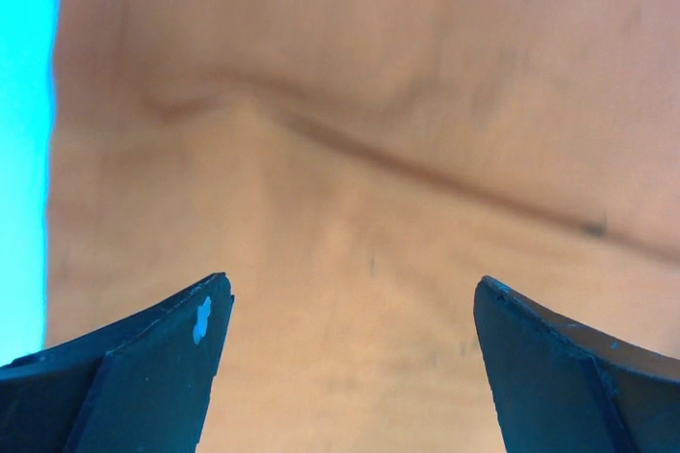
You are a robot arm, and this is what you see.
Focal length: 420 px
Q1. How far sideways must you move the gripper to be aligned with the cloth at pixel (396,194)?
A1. Right: 24 millimeters

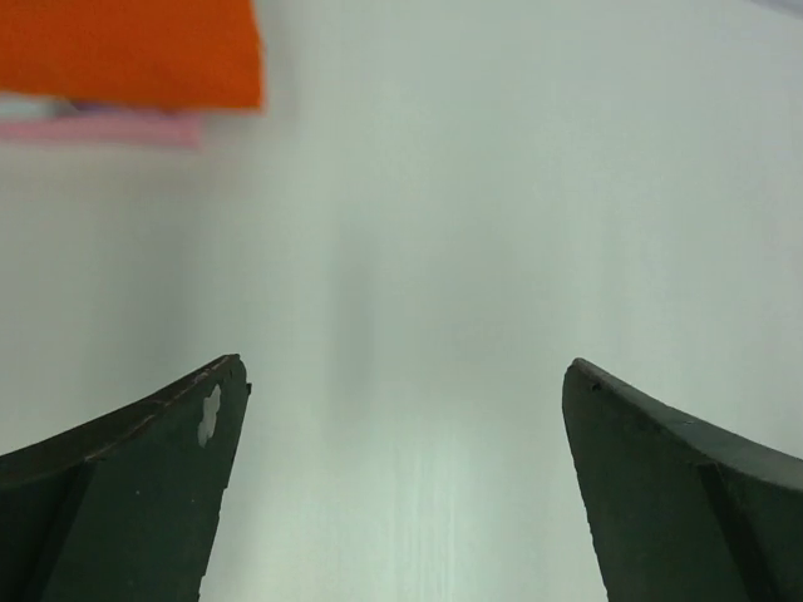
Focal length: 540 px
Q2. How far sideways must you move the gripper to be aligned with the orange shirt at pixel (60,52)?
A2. Left: 177 millimeters

